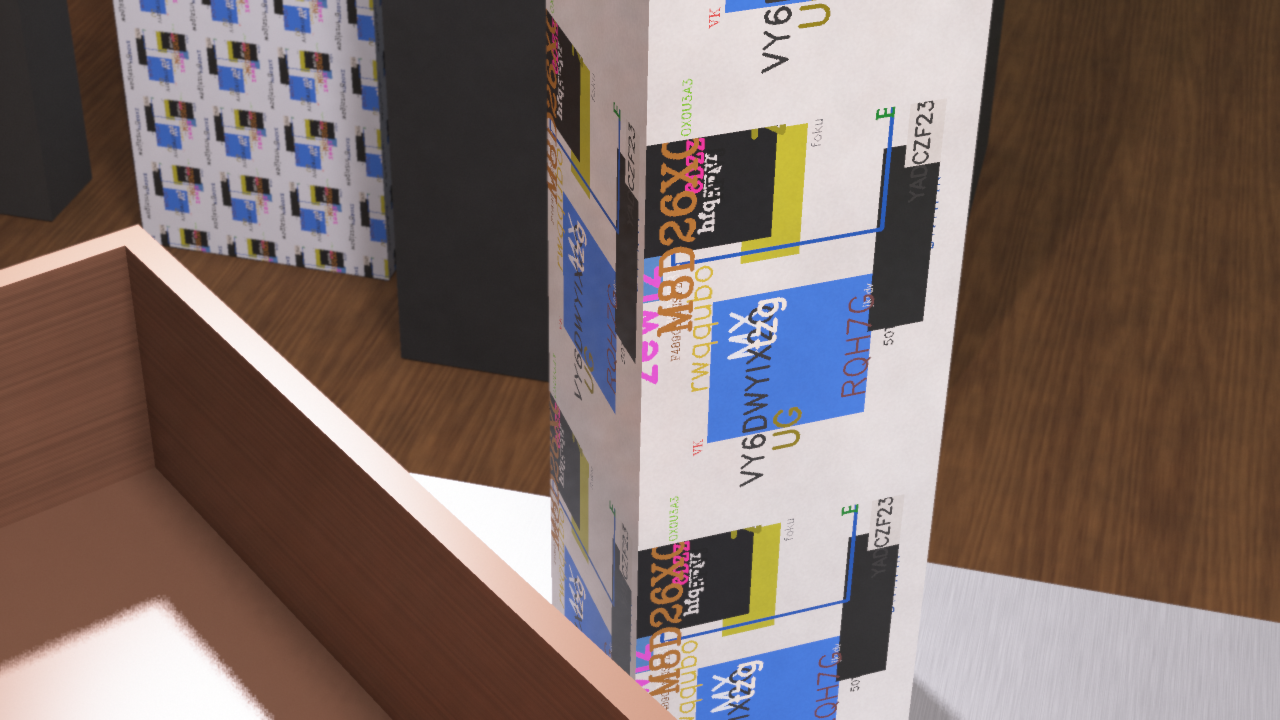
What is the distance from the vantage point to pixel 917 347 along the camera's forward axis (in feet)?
1.52

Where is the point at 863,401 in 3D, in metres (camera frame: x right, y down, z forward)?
(0.048, 0.009, 0.466)

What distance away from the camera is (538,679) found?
0.45m

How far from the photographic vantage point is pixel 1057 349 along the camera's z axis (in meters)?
2.33

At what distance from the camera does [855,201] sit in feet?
1.43

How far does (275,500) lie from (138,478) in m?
0.08

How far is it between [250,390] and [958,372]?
181.5 centimetres

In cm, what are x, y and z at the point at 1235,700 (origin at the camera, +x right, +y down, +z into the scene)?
(14.7, 8.4, 54.1)

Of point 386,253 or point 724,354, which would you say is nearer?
point 724,354

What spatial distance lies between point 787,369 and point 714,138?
60 mm

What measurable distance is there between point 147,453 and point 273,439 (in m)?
0.09

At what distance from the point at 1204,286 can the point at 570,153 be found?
2.08 meters

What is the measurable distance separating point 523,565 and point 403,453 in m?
1.60

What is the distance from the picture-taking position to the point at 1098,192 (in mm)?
2608

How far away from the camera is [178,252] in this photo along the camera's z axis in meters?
2.46

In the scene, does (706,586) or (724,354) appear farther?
(706,586)

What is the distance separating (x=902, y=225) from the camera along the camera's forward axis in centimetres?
44.3

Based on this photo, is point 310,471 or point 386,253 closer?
point 310,471

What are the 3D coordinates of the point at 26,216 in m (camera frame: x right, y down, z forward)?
(-0.704, -0.165, 2.513)

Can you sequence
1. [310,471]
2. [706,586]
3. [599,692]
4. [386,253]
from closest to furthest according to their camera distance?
[599,692] → [706,586] → [310,471] → [386,253]

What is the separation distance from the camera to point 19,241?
2.48 metres

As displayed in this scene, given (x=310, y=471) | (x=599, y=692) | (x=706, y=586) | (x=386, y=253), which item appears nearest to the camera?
(x=599, y=692)

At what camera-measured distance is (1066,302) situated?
2408mm
